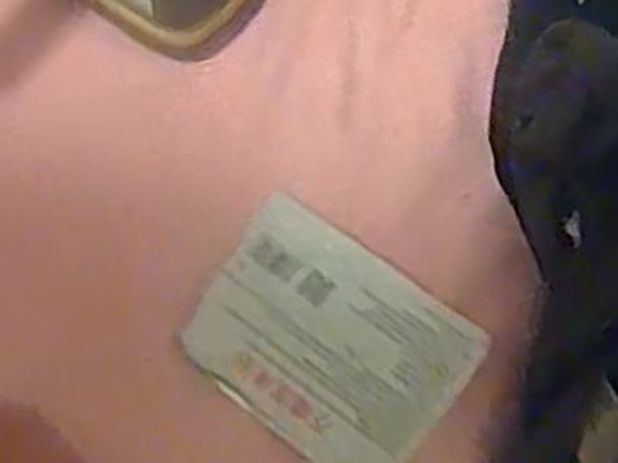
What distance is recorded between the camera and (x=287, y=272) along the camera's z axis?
0.55 metres

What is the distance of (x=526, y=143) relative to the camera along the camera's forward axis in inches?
20.27

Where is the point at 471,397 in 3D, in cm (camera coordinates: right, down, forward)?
(7.9, 8.1, 51.3)

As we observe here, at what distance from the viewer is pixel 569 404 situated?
496 millimetres

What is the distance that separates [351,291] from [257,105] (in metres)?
0.12

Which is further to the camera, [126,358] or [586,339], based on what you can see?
[126,358]

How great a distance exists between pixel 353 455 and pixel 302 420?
30 millimetres

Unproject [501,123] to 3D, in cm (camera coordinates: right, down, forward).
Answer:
(9.8, -5.5, 53.0)

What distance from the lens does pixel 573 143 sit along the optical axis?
19.56 inches

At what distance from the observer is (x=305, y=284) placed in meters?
0.54

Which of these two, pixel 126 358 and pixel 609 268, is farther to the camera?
pixel 126 358

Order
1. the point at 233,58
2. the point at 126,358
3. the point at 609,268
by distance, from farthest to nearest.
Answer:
the point at 233,58 → the point at 126,358 → the point at 609,268

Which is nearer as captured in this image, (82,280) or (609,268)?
(609,268)

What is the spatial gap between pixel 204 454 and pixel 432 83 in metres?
0.23

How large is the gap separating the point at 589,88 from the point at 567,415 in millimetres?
157

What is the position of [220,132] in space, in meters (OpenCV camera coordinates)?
(-0.048, -0.054, 0.576)

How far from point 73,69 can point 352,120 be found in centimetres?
15.4

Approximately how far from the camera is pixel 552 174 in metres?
0.50

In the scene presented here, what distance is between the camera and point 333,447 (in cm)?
51.0

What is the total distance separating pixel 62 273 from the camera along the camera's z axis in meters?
0.55

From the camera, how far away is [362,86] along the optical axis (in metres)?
0.59

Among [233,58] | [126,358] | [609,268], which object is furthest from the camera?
[233,58]

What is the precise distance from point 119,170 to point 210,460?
16.1cm
